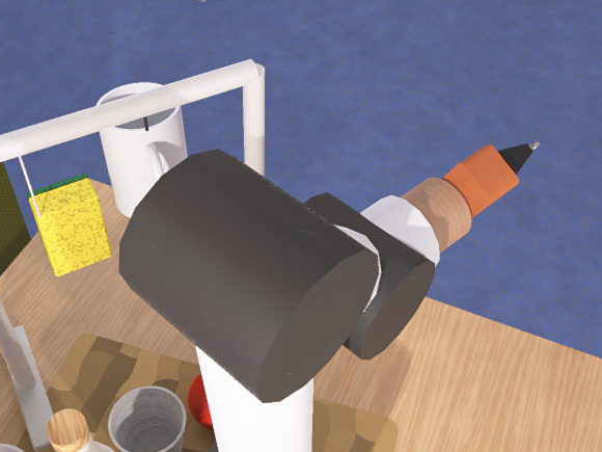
Between the sponge @ (71, 223) and the point at (441, 434), the one that lies farther from the camera is the point at (441, 434).
The depth of the cup @ (148, 429) is 82 centimeters.
Of the two, the point at (399, 237) and the point at (192, 147), the one nearest the camera is the point at (399, 237).
Relative to the camera, the point at (576, 188) sits at a depth of 224 centimeters.
The point at (207, 112) is at a depth of 240 centimeters.
